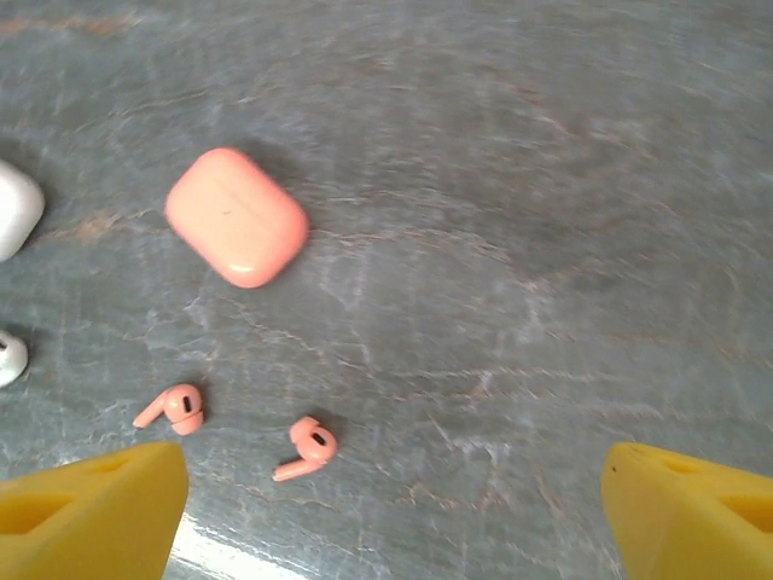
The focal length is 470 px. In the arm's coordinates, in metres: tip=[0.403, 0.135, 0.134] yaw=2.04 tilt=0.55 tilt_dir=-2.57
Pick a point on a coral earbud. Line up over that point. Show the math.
Coral earbud: at (178, 401)
Going straight down, the gripper lands at: (409, 391)
Gap right in the image ≈ -0.098 m
Gap up in the image ≈ -0.003 m
Image right, in the arm's axes = (cos(yaw), sin(yaw)) = (cos(2.04), sin(2.04)) = (-0.452, 0.892)
Image up, in the arm's axes = (-sin(yaw), cos(yaw)) = (-0.892, -0.452)
Move = gap right × image right + gap up × image up = -0.098 × (-0.452, 0.892) + (-0.003) × (-0.892, -0.452) = (0.047, -0.086) m
New position = tip + move = (0.403, 0.135) + (0.047, -0.086) = (0.450, 0.049) m
Distance to move = √(0.047² + (-0.086)²) = 0.098 m
Lined up to begin with (within 0.02 m)? 0.098 ≥ 0.02, so no
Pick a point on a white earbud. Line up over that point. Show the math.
White earbud: at (15, 355)
Going straight down, the gripper lands at: (409, 391)
Gap right in the image ≈ -0.176 m
Gap up in the image ≈ 0.015 m
Image right, in the arm's axes = (cos(yaw), sin(yaw)) = (cos(2.04), sin(2.04)) = (-0.452, 0.892)
Image up, in the arm's axes = (-sin(yaw), cos(yaw)) = (-0.892, -0.452)
Move = gap right × image right + gap up × image up = -0.176 × (-0.452, 0.892) + 0.015 × (-0.892, -0.452) = (0.066, -0.164) m
New position = tip + move = (0.403, 0.135) + (0.066, -0.164) = (0.469, -0.029) m
Distance to move = √(0.066² + (-0.164)²) = 0.177 m
Lined up to begin with (within 0.02 m)? 0.177 ≥ 0.02, so no
